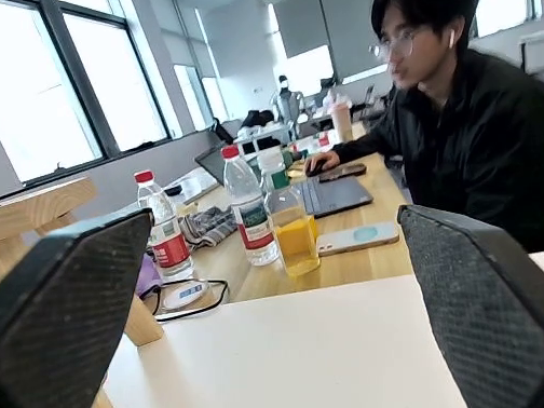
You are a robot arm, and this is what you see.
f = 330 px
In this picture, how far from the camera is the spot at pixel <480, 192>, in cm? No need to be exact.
69 cm
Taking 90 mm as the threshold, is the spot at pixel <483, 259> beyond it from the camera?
no
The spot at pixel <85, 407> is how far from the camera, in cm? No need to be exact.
6 cm
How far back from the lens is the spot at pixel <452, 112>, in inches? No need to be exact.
29 in
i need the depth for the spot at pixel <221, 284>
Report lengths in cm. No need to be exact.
60 cm
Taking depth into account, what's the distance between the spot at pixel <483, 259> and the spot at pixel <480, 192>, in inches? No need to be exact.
29 in
